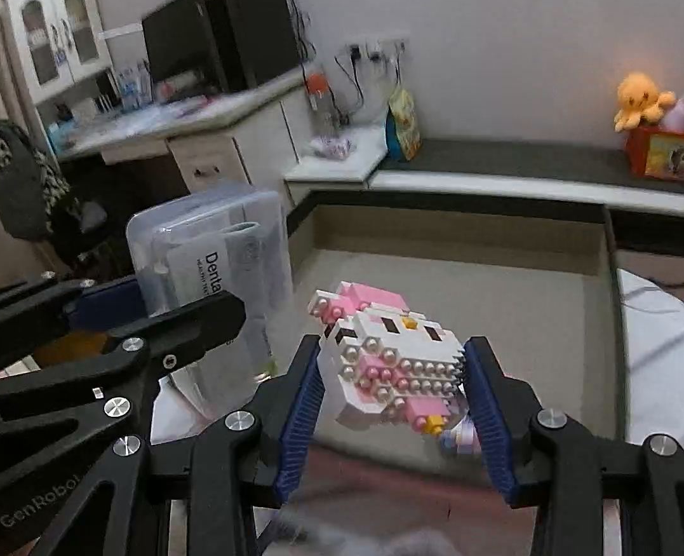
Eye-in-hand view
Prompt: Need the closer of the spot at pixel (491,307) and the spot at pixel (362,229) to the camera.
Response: the spot at pixel (491,307)

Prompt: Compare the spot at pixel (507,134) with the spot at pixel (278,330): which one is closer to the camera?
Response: the spot at pixel (278,330)

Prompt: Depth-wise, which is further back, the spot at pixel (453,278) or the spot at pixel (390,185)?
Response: the spot at pixel (390,185)

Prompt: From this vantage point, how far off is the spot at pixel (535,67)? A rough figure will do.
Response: 95 cm

